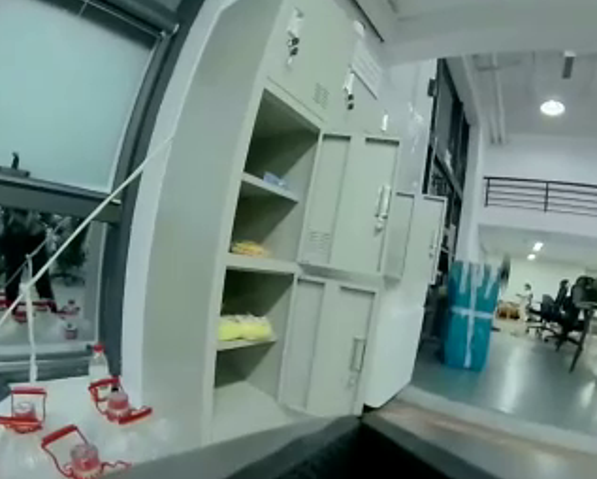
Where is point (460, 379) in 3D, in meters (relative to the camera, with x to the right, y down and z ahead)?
(1.145, 1.009, 1.666)

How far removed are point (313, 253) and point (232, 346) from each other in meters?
0.351

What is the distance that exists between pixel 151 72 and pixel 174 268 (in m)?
0.902

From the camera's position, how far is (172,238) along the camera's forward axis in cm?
81.3

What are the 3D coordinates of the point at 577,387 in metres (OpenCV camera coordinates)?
(2.267, 1.191, 1.444)

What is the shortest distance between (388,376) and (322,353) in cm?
75.9

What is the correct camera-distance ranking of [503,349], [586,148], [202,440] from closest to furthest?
[202,440] → [503,349] → [586,148]

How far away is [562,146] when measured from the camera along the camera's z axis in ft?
16.289

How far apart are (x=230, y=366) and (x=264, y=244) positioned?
0.480 meters

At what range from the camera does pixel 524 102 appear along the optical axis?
476.3 cm

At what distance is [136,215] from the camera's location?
1086 mm

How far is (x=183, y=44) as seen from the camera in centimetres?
115.0

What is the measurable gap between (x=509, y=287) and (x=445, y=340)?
15.839 feet

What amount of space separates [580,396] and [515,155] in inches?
252.07

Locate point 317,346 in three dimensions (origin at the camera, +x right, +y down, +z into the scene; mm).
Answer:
(48, 308, 786)

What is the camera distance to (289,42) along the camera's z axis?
0.734m

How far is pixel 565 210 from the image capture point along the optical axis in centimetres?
478.9

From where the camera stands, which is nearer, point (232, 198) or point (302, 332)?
point (232, 198)

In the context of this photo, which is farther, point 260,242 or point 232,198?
point 260,242

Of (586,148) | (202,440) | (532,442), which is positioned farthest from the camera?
(586,148)

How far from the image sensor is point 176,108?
1.027m

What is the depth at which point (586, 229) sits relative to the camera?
440.1 centimetres

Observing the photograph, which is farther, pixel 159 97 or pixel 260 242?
pixel 159 97
